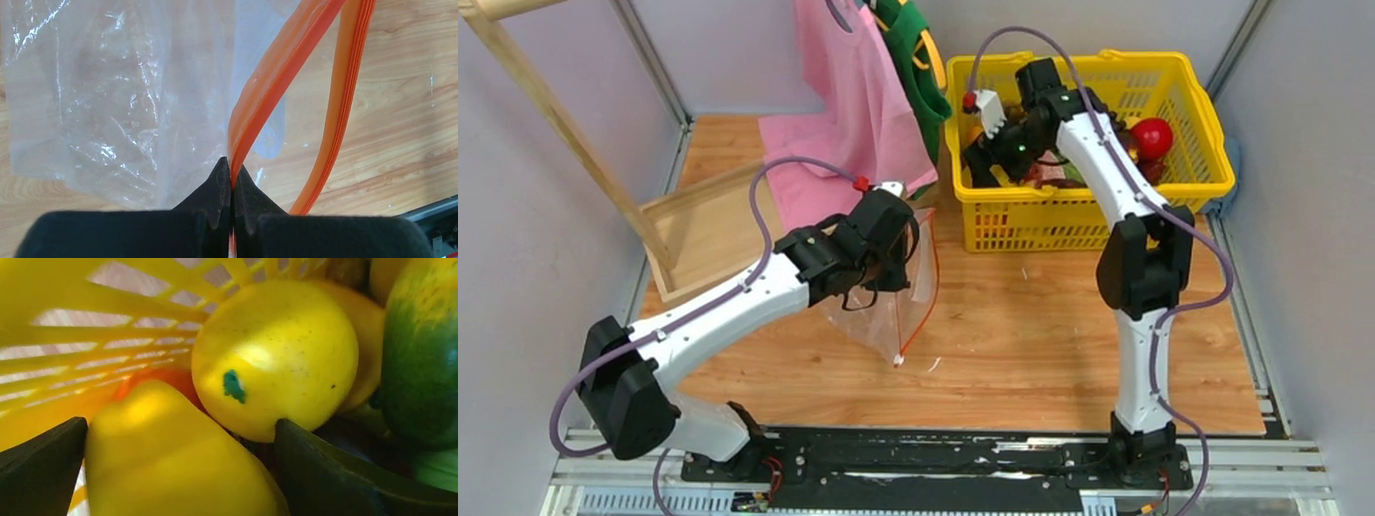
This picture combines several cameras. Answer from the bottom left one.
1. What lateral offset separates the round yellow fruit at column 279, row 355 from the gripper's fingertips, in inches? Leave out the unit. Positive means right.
+1.6
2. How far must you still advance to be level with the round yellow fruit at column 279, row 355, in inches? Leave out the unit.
0.7
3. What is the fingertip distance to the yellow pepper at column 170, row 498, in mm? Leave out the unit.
39
